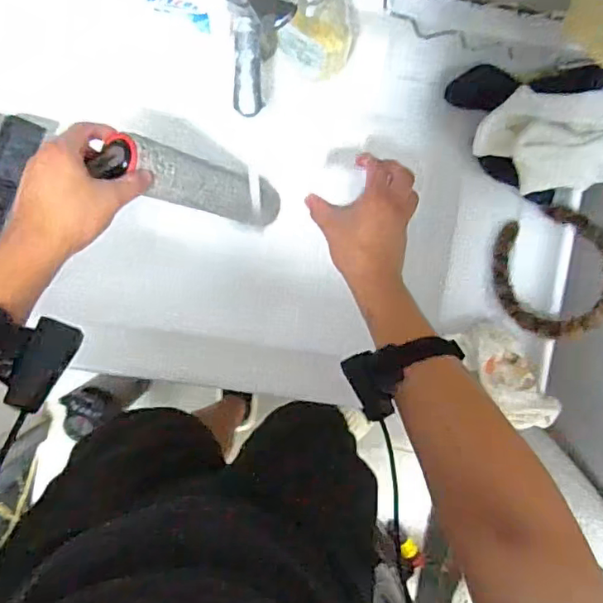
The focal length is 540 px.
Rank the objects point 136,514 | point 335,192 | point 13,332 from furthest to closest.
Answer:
point 335,192 > point 136,514 > point 13,332

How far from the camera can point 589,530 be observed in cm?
66.6

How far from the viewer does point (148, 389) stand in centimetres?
131.6

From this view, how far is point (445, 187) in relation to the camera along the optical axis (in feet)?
2.172

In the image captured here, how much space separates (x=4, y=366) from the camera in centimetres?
40.8

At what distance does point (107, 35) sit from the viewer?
70.8cm

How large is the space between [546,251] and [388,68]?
0.969 feet

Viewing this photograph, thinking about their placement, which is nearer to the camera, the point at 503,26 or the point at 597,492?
the point at 503,26

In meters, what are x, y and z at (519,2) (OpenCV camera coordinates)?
(0.212, -0.289, 0.510)

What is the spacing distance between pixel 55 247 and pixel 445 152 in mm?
451

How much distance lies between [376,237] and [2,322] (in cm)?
33.3

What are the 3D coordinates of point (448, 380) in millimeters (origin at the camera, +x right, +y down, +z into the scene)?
(131, 70, 468)

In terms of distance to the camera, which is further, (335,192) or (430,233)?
(335,192)

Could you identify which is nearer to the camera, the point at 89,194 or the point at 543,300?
the point at 89,194

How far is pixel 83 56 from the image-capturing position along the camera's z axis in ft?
2.312

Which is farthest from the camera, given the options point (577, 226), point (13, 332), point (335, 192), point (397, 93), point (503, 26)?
point (335, 192)

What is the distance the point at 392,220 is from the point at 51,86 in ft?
1.536

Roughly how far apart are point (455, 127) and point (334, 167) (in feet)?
0.583

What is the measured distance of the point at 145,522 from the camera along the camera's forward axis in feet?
1.506

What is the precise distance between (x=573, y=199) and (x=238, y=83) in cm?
40.0

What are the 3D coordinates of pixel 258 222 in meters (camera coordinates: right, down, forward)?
(-0.057, -0.107, 0.737)

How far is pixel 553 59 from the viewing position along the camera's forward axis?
0.524m

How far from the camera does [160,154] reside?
55.5 cm
